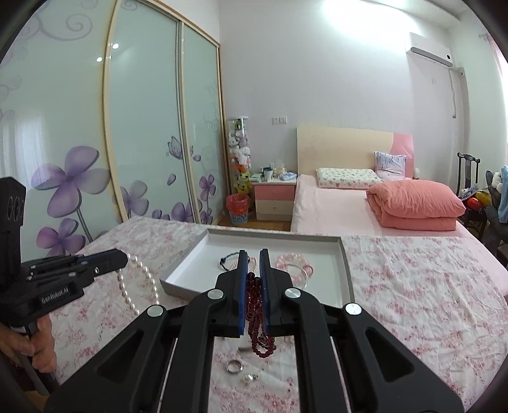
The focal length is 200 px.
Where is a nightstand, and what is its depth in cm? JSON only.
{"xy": [274, 195], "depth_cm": 205.4}
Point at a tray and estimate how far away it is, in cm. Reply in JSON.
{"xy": [193, 274], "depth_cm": 36.3}
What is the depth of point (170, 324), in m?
0.062
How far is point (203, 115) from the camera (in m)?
1.789
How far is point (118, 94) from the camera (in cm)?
80.5
